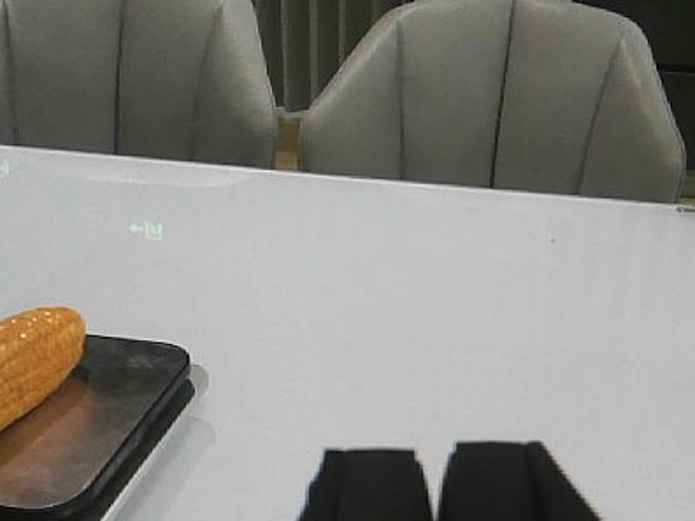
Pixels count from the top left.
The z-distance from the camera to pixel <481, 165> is 45.5 in.
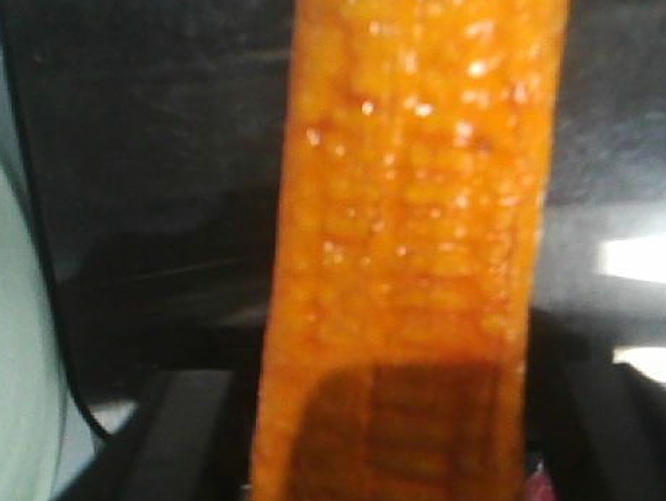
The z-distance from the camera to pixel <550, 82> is 3.4 in.
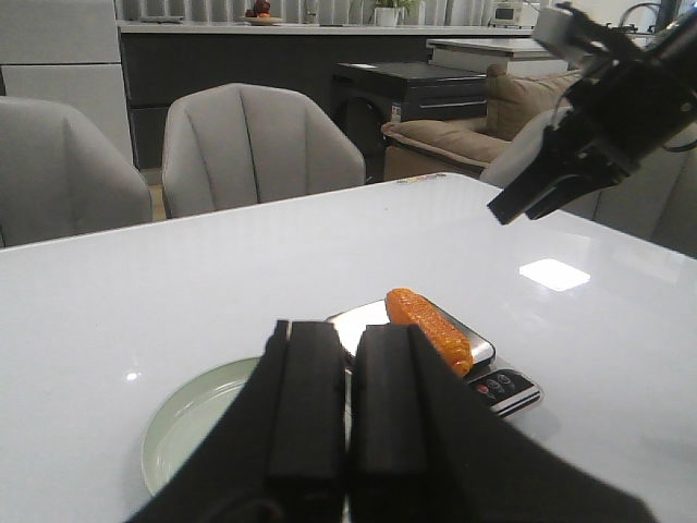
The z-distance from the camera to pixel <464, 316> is 25.9 in.
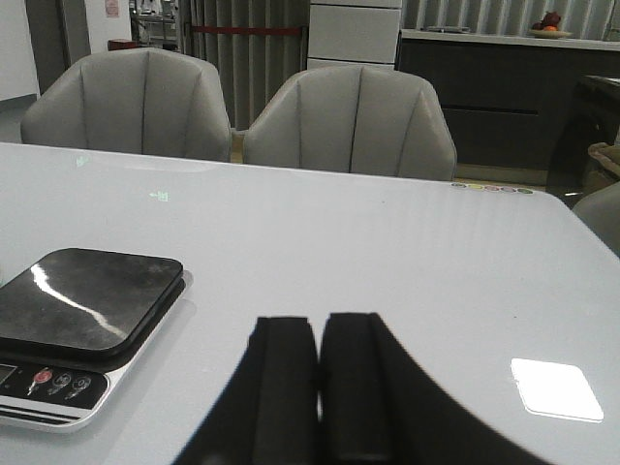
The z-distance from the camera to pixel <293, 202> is 28.6 in.
